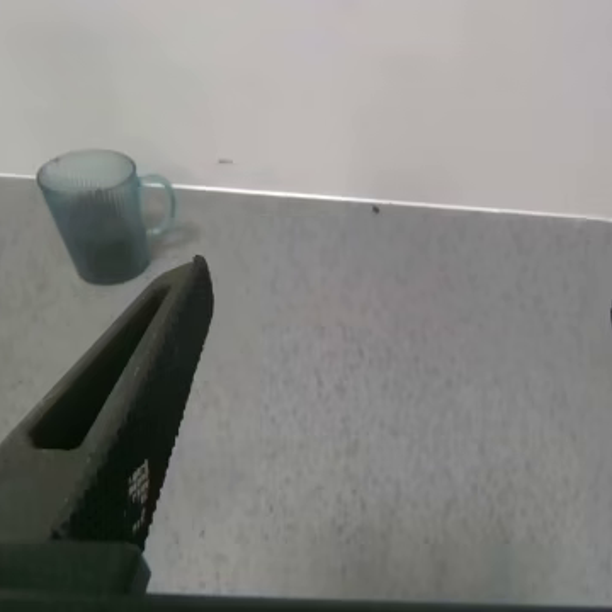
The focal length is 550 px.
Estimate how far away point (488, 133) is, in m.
0.648
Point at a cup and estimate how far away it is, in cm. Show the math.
Pixel: (109, 247)
Edges: (89, 150), (142, 269)
Size in the image = √((142 − 89)² + (269 − 150)²) = 130 px
Actual size ≈ 12.4 cm
Distance = focal length × actual size ÷ size in the image = 550 × 12.4 ÷ 130 = 52.5 cm
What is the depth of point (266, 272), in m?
0.585
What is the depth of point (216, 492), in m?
0.397
